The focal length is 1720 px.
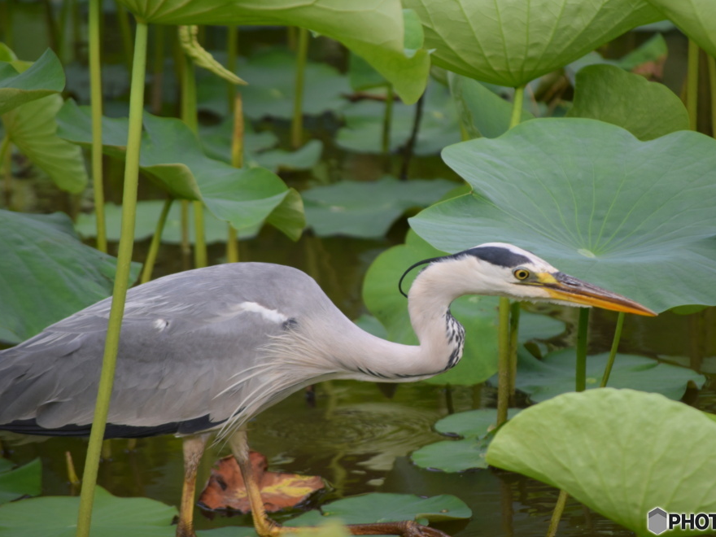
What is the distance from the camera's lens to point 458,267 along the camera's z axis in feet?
16.1

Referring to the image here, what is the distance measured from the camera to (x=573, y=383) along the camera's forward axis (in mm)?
6454

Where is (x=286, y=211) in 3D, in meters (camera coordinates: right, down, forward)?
(-0.26, -0.21, 6.40)

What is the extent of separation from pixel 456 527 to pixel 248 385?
2.77 ft

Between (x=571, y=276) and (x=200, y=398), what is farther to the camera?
(x=200, y=398)

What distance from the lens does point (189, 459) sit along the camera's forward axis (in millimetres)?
5553

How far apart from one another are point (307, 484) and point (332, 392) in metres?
1.47

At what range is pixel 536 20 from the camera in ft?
16.9

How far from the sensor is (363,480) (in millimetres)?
6212

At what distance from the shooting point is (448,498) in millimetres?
5545

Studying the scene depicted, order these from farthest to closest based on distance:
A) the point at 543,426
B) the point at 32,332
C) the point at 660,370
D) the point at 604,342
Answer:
1. the point at 604,342
2. the point at 660,370
3. the point at 32,332
4. the point at 543,426

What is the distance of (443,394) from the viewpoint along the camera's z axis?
24.0ft

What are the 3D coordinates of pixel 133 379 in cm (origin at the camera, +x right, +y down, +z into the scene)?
(-71, 35, 542)

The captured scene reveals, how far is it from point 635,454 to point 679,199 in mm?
1894

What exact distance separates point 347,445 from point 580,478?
3.43m

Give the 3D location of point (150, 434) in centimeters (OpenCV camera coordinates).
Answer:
(-66, 53, 550)

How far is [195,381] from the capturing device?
17.7 feet

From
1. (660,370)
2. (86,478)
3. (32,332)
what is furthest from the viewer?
(660,370)

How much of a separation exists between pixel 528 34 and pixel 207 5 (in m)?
1.74

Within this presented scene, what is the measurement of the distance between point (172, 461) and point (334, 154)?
6401mm

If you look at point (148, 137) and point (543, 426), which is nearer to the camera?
point (543, 426)

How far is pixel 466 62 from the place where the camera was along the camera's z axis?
547cm
